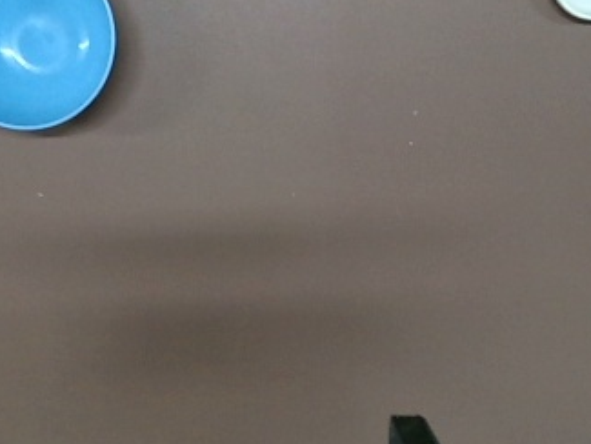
[INFO] the spot at (x=93, y=11) vs the spot at (x=191, y=437) closest: spot at (x=93, y=11)
[INFO] depth reading for the spot at (x=415, y=241) (millimeters): 585
[INFO] camera-to-spot at (x=79, y=372) distance (millimeters): 588
[INFO] lens-to-spot at (x=548, y=173) distance (millimeters): 582
[INFO] camera depth of the spot at (x=2, y=346) (millimeters): 579
[INFO] the spot at (x=270, y=88) z distance from camera (millimeters): 552
